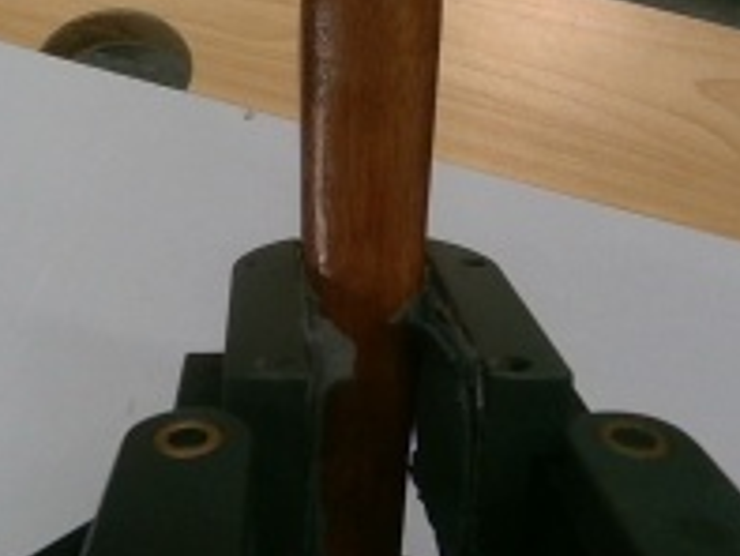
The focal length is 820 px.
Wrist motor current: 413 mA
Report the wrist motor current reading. The wrist motor current is 413 mA.
which one closer to camera, the surface at (471,482) or the surface at (614,118)? surface at (471,482)
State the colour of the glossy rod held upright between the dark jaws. The rod is reddish brown.
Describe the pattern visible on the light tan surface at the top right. Wood grain
So which is further, the surface at (647,531) or the brown wooden handle at (366,152)? brown wooden handle at (366,152)
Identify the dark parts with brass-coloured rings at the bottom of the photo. Gripper fingers
